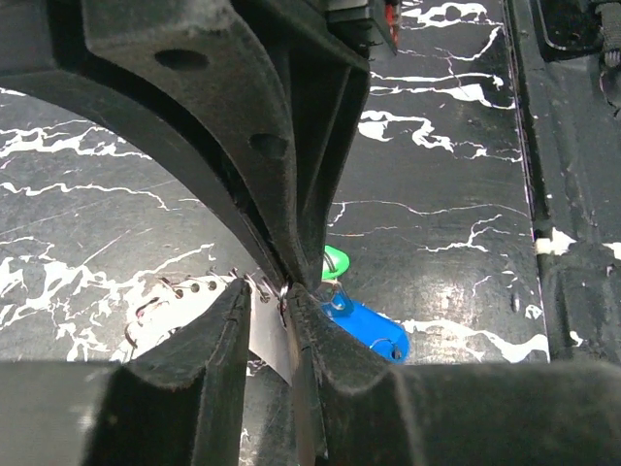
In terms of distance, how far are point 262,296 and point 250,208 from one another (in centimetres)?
8.1

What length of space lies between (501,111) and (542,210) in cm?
6.6

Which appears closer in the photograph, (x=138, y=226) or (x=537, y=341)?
(x=537, y=341)

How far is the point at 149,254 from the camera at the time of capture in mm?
218

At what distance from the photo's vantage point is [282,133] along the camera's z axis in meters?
0.086

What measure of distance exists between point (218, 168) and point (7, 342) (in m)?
0.177

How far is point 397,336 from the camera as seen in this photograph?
0.169 meters

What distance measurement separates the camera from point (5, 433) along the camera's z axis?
0.028 metres

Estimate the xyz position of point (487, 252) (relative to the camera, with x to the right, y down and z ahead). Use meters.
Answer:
(0.083, 0.009, 0.206)

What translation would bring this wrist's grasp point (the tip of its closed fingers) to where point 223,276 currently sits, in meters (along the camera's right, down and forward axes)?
(-0.028, 0.002, 0.058)

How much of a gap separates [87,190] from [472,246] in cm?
21.7

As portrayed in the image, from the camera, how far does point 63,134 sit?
0.270m

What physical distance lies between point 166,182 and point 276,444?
0.154 metres

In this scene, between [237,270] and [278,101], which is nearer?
[278,101]

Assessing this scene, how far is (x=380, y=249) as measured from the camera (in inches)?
8.27

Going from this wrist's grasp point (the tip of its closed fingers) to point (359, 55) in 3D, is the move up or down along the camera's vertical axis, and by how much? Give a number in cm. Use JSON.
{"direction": "up", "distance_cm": 7.0}

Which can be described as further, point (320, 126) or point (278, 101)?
point (320, 126)

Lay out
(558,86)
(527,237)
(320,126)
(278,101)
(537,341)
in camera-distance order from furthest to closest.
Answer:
1. (558,86)
2. (527,237)
3. (537,341)
4. (320,126)
5. (278,101)

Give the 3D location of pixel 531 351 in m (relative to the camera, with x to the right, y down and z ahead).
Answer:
(0.092, 0.050, 0.182)

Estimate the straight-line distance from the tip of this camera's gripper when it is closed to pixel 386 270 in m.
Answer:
0.076

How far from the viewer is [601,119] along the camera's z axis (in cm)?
24.3

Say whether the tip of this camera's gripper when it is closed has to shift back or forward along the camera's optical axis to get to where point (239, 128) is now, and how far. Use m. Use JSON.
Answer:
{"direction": "back", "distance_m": 0.064}

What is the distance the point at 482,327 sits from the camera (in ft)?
0.616

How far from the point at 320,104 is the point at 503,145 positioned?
0.155m

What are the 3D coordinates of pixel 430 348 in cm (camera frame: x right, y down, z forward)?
(5.1, 5.0, 18.5)

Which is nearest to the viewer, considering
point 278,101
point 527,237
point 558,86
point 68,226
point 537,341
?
point 278,101

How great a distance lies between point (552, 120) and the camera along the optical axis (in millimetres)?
245
